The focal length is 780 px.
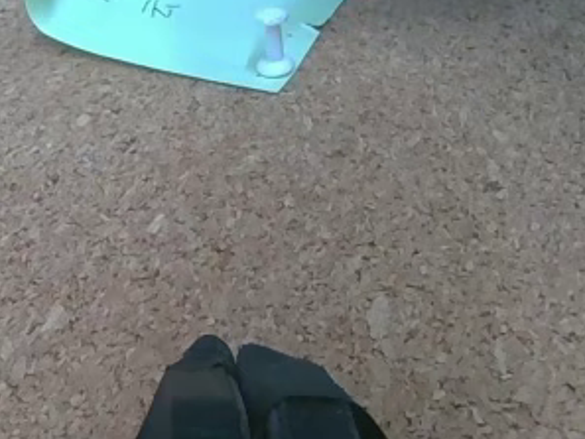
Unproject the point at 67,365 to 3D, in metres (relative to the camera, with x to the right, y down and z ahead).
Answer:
(-0.033, 0.021, 0.110)

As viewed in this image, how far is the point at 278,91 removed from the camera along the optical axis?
16.1 cm

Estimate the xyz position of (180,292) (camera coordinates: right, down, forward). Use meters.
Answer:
(-0.018, 0.012, 0.121)

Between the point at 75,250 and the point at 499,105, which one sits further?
the point at 499,105

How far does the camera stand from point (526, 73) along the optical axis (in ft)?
0.534

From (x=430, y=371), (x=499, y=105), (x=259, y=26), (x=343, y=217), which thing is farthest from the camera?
(x=259, y=26)

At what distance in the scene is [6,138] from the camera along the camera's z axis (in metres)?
0.151

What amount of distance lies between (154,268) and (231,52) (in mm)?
65

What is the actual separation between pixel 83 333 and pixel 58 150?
0.048 meters

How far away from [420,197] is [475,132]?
0.021m

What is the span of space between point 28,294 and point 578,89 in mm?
109

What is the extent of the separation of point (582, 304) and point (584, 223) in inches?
0.69

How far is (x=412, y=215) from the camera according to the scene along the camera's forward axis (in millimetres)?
133

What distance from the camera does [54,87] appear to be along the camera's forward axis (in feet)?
0.539

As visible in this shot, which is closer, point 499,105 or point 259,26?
point 499,105

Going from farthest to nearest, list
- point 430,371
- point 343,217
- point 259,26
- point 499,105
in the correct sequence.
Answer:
point 259,26
point 499,105
point 343,217
point 430,371

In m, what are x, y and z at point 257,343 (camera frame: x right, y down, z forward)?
(-0.005, 0.018, 0.113)

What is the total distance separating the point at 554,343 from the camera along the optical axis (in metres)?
0.114

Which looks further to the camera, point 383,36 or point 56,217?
point 383,36

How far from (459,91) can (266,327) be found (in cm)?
6.9

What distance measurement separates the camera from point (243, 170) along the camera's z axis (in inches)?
5.61

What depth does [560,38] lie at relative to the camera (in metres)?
0.172

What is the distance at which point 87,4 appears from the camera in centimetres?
18.7
